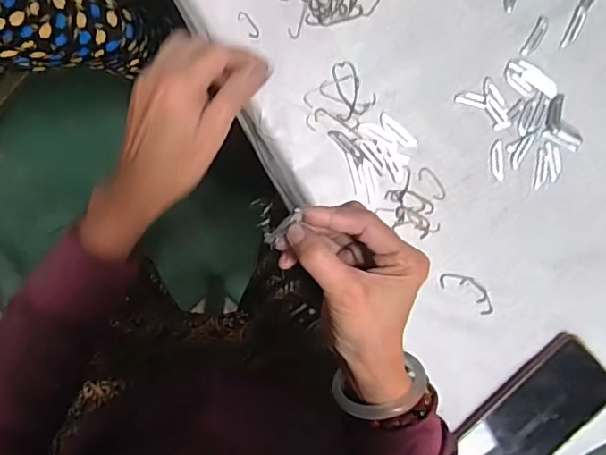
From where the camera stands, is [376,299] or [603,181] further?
[603,181]

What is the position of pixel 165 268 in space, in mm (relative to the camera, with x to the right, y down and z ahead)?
(-318, 95, 1162)

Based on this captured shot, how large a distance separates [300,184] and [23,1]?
39.4 cm

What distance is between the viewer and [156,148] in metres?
0.316

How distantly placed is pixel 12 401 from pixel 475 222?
39.8cm

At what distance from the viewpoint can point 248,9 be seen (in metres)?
0.445

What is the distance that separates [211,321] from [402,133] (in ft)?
1.012

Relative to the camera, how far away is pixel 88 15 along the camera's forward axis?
630 millimetres

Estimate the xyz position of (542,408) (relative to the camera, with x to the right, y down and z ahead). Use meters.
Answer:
(0.222, 0.169, 0.493)

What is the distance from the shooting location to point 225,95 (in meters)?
0.326

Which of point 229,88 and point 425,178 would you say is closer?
point 229,88

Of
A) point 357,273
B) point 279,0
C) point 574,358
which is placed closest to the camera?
point 357,273

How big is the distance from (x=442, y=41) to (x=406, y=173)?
0.121 metres

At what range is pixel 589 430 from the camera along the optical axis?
50.0 centimetres

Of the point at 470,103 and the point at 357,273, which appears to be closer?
the point at 357,273

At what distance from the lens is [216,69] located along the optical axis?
1.057ft

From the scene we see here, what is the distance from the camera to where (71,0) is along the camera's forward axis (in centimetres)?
61.0

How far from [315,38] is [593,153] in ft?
0.898

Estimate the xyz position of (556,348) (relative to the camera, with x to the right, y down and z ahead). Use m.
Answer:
(0.233, 0.112, 0.492)

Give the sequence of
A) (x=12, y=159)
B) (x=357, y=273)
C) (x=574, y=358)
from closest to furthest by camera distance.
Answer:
(x=357, y=273) < (x=574, y=358) < (x=12, y=159)

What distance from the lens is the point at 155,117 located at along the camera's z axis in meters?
0.314

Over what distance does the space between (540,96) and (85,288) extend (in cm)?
42.0

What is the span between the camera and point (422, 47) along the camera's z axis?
1.546 feet
